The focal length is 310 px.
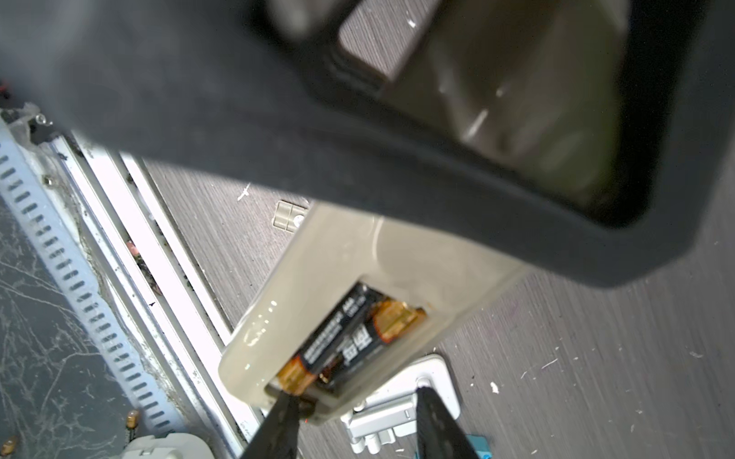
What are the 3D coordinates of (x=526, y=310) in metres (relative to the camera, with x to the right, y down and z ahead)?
(0.149, 0.072, 0.291)

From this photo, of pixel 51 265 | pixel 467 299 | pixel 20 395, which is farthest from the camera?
pixel 20 395

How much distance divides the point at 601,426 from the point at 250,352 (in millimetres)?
386

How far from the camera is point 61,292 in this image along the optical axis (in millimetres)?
286

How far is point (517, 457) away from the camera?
1.048ft

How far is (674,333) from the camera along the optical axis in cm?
29.5

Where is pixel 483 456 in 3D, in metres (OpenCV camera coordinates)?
(0.111, 0.206, 0.299)

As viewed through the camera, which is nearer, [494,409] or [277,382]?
[277,382]

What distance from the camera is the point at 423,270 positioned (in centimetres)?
6.1

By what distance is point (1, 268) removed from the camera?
11.08 inches

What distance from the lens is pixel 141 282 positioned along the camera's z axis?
287mm

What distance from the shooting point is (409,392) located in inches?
11.42

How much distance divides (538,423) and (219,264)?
1.147ft

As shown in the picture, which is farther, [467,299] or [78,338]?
[78,338]

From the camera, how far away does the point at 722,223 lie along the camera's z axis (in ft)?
0.91

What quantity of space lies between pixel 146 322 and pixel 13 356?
14.8cm

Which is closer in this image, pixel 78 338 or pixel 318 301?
pixel 318 301

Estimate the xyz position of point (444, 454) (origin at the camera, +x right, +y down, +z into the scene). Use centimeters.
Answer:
(1.8, 4.9, 7.2)

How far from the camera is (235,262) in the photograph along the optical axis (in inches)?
11.22

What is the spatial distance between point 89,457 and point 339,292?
1.435 feet

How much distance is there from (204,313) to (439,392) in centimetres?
23.7

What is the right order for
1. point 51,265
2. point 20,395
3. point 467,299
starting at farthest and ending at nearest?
point 20,395 > point 51,265 > point 467,299
